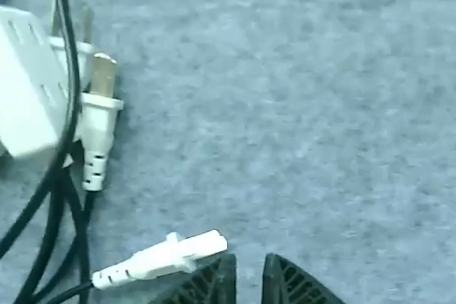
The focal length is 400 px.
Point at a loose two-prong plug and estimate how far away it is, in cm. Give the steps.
Pixel: (163, 256)
Endpoints: (110, 266), (226, 244)
Size in the image = √((226 − 110)² + (266 − 244)²) = 118 px
Physical size ≈ 5.2 cm
Depth = focal length × physical size / size in the image = 400 × 5.2 / 118 = 17.6 cm
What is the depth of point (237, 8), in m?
0.169
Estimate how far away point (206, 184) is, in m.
0.172
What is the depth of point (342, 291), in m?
0.175
